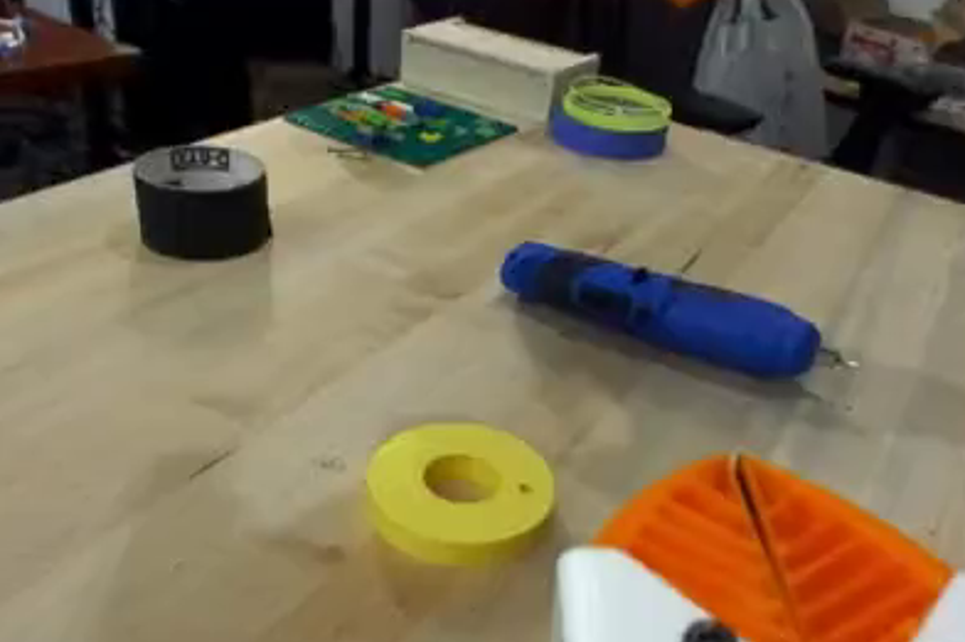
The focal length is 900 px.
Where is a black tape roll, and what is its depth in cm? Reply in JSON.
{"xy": [198, 183], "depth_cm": 58.8}
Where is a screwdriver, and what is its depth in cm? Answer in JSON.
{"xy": [712, 323], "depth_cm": 54.5}
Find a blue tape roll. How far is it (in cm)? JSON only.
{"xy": [599, 143], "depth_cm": 86.3}
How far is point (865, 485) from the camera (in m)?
0.486
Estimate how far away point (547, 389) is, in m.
0.524
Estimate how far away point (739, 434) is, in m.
0.511
